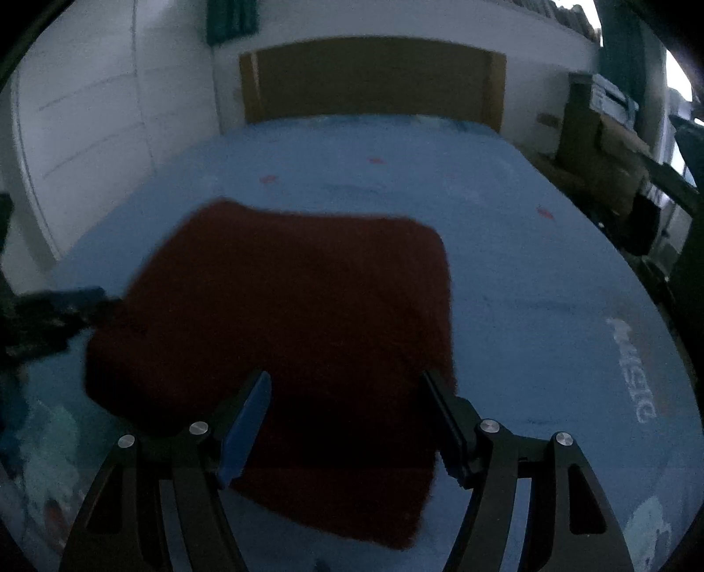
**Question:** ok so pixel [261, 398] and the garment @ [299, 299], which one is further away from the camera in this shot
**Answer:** The garment @ [299, 299]

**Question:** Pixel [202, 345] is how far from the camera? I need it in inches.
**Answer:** 4.8 inches

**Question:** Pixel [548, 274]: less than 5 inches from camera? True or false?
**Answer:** False

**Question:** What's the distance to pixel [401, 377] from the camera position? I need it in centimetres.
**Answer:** 10.8 centimetres

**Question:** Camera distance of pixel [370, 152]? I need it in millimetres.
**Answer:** 615 millimetres

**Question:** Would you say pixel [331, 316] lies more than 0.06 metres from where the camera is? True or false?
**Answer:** True

